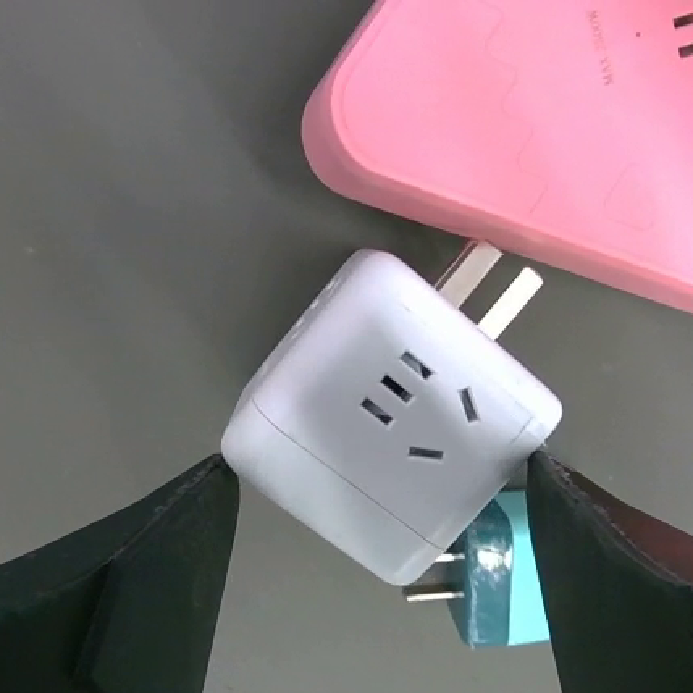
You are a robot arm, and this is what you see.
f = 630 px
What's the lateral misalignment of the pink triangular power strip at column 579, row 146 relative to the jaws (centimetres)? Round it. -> right: 4
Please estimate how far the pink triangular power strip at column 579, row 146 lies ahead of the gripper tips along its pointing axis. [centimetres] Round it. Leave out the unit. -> 5
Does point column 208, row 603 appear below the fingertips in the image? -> yes
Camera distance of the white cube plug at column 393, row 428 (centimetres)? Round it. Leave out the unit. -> 13
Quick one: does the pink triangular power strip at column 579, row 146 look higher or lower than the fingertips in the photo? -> higher
